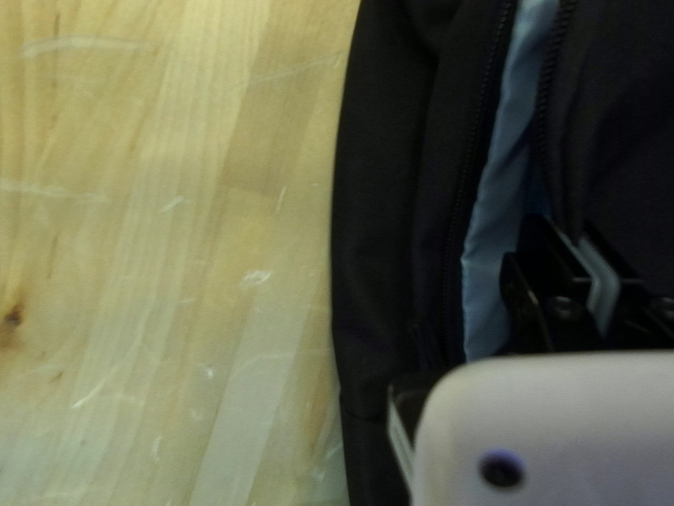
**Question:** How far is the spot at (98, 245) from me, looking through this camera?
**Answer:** 177 mm

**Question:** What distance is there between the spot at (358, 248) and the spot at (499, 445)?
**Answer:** 146 mm

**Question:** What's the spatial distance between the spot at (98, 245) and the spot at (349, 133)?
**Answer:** 105 mm

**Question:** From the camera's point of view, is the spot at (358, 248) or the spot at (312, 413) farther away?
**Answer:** the spot at (312, 413)

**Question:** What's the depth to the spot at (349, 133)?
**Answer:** 207 mm

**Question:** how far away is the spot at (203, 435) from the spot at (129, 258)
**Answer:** 86 mm

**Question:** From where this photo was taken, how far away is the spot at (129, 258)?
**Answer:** 184 mm

